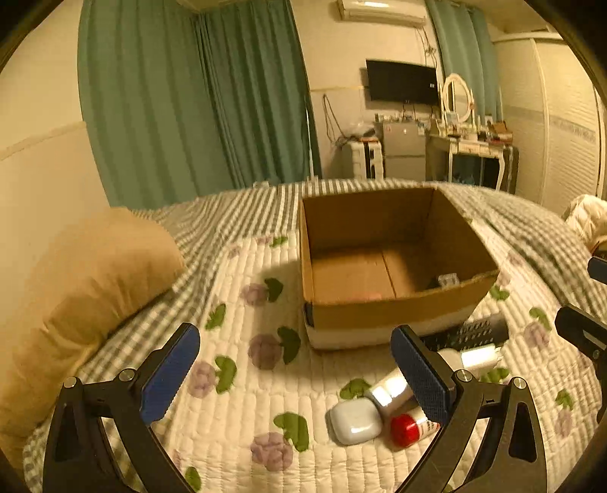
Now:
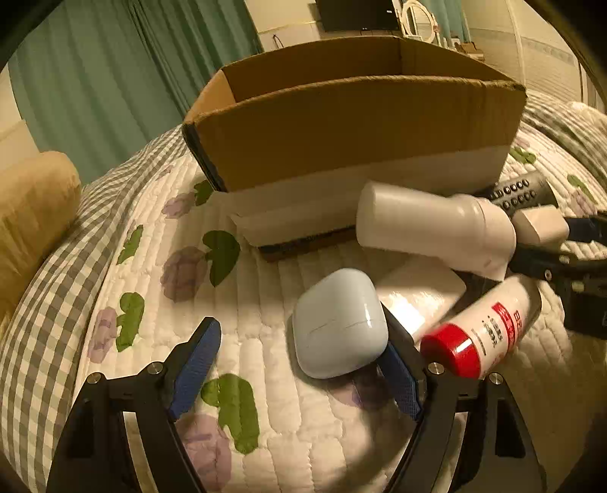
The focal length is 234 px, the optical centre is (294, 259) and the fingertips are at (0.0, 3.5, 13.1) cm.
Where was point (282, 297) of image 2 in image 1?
[323, 376]
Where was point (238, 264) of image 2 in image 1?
[299, 352]
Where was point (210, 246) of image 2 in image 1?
[282, 337]
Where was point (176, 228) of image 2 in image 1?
[255, 315]
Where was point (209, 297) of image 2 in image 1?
[283, 370]
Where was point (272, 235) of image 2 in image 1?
[327, 346]
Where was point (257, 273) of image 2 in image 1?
[310, 359]
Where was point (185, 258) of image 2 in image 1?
[265, 341]
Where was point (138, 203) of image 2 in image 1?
[215, 278]
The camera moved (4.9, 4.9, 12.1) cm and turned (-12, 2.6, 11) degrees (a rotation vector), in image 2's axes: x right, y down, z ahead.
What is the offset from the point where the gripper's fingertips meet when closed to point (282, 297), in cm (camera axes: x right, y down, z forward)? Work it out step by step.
Match in image 1: (323, 376)
Lens distortion: too large to triangulate
Estimated depth: about 13.7 cm
Right of the camera = (x - centre x) * depth / focal length = (282 - 294) * 13.7 / 234 = -0.7 cm
Down from the camera = (y - centre y) * depth / focal length = (297 - 259) * 13.7 / 234 = 2.2 cm
From the fingertips = (right, down, depth) - fingertips = (-0.7, 2.2, 13.7) - (0.0, 3.5, 13.1) = (-0.7, -1.3, 0.6) cm
Between the fingers? maybe
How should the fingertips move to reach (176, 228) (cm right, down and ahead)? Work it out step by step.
Match in image 1: (255, 315)
Lens distortion: too large to triangulate
Estimated depth: about 19.0 cm
Right of the camera: about -10.5 cm
Down from the camera: about -2.8 cm
From the fingertips = (right, down, depth) - fingertips = (-10.5, -2.8, 19.0) - (0.0, 3.5, 13.1) = (-10.5, -6.3, 5.9) cm
Between the fingers? no
